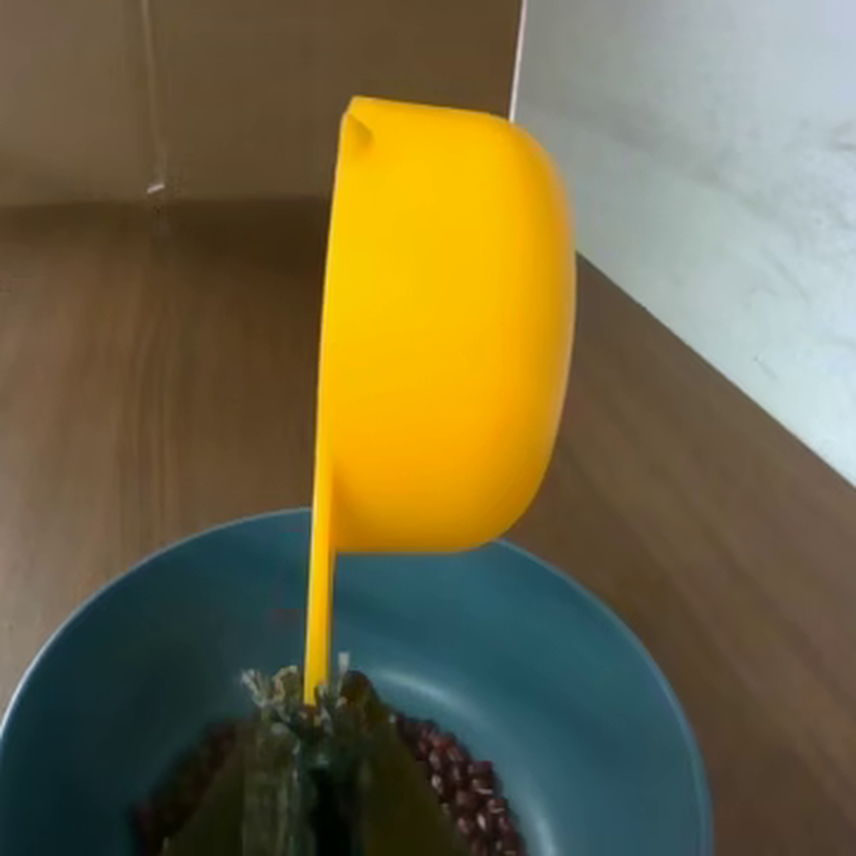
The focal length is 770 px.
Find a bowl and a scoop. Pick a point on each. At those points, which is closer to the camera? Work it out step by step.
Bowl: pixel (621, 690), depth ≈ 21.0 cm
Scoop: pixel (445, 334), depth ≈ 9.7 cm
Compare the depths: 9.7 < 21.0
Closer to the camera: scoop
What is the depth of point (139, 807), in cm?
22.7
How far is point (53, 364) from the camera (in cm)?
56.2
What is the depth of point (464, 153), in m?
0.103
